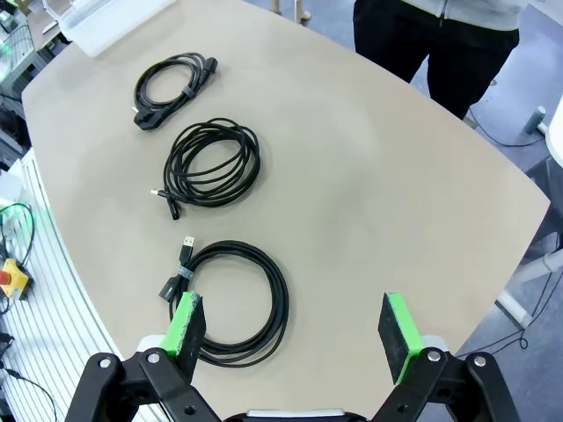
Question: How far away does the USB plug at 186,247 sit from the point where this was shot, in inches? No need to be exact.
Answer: ~16 inches.

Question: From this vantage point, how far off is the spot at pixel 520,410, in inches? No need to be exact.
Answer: ~35 inches.

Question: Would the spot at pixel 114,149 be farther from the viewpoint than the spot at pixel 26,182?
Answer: No.

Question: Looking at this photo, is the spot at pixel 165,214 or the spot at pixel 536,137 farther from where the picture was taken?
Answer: The spot at pixel 536,137.

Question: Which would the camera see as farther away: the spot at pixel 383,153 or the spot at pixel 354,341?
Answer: The spot at pixel 383,153.

